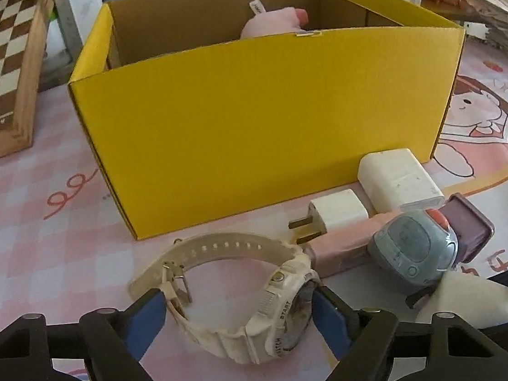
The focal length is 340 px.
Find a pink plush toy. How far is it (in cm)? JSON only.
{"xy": [284, 21], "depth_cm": 29.1}
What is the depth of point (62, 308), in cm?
18.9
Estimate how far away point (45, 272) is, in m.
0.21
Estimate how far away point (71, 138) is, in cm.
31.6
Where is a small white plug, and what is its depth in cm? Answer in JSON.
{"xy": [335, 210], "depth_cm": 19.2}
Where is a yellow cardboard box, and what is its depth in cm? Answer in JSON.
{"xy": [203, 124], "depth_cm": 17.0}
